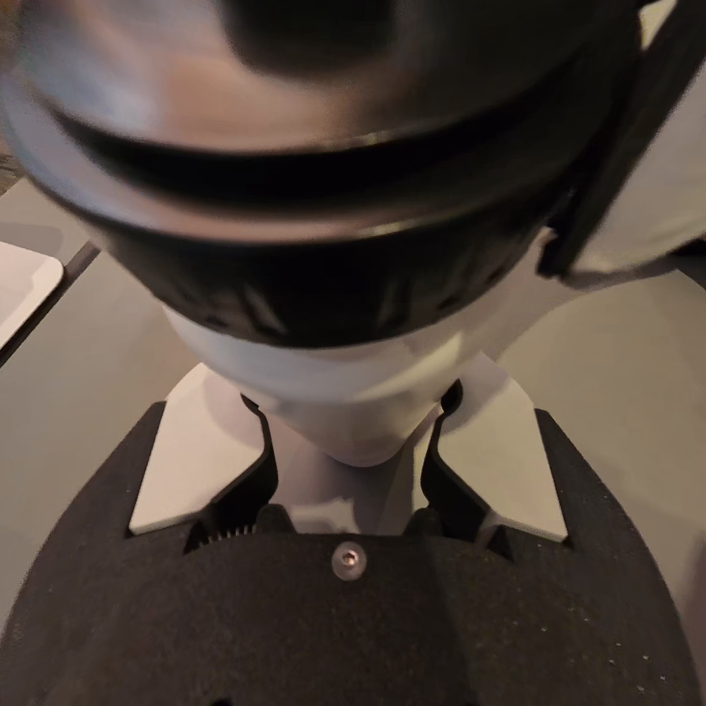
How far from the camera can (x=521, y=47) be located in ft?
0.100

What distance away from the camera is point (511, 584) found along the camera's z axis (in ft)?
0.154

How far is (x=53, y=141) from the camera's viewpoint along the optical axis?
0.028 meters

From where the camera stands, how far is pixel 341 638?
4.1 cm

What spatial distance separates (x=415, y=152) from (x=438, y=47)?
1.2 cm

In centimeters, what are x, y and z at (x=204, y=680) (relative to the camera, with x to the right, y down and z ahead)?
(-1.9, 4.2, 3.8)

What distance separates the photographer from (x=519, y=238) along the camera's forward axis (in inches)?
1.52

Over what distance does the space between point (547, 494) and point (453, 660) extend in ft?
0.129

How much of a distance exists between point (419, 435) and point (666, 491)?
0.162 meters

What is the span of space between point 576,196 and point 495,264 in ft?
0.037

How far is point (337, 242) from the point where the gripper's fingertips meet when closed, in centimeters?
11.4

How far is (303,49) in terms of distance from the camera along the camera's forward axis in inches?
1.19

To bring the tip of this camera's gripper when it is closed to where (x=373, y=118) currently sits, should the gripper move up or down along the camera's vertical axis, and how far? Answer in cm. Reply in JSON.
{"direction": "up", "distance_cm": 1.6}

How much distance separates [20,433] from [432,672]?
1.101 feet

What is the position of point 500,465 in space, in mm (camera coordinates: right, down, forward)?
(35, 27, 70)

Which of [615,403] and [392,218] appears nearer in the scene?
[392,218]

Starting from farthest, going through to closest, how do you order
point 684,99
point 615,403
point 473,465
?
point 615,403
point 473,465
point 684,99

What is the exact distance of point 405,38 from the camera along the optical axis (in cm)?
3.1

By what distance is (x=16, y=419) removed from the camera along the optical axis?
0.238 m

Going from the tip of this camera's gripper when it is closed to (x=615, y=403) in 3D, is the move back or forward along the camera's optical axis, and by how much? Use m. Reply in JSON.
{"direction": "forward", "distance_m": 0.074}

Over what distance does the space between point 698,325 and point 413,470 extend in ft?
0.855

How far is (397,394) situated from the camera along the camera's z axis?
6.2 centimetres

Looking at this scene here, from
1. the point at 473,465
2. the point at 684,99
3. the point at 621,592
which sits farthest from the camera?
the point at 473,465

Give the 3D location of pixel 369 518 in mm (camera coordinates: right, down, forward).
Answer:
(11, 110, 197)

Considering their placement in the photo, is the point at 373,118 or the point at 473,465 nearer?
the point at 373,118

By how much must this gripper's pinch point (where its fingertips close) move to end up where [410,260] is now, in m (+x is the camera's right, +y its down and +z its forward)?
(0.007, -0.003, -0.111)
